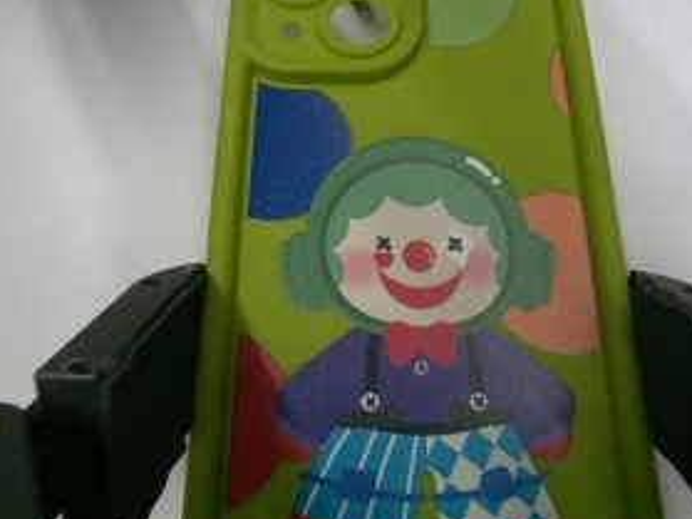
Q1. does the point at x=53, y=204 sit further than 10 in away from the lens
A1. no

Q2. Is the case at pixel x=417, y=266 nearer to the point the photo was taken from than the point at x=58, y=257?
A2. yes

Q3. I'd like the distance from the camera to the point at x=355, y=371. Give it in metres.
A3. 0.079

